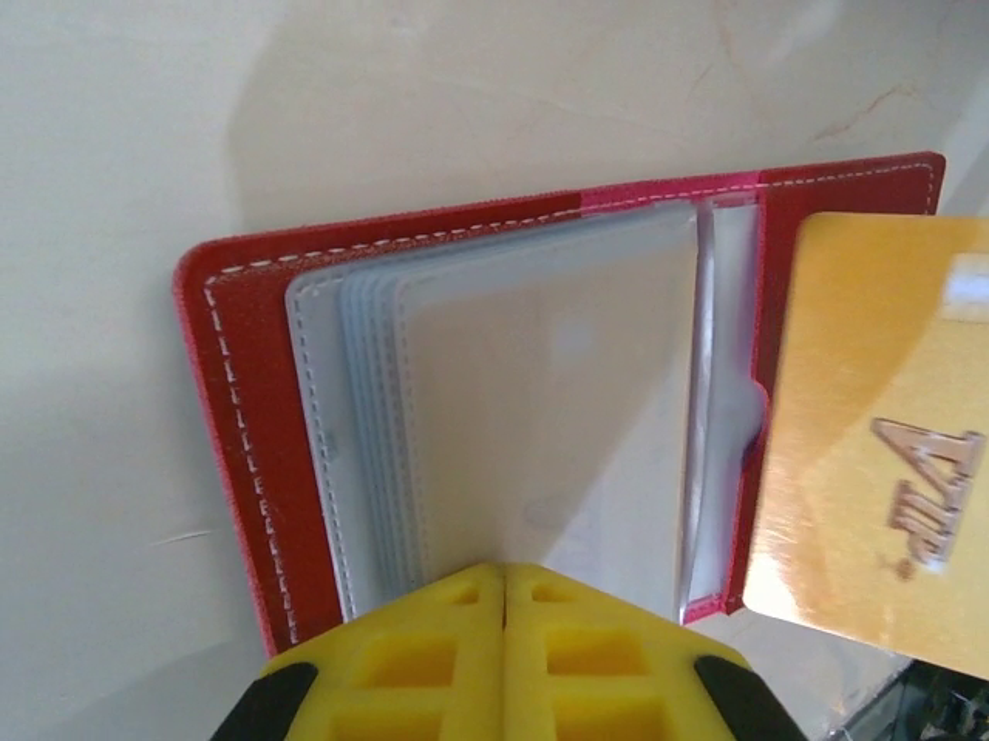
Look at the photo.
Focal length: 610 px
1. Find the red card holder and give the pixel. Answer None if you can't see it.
(248, 417)
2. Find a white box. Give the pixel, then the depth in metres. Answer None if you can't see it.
None
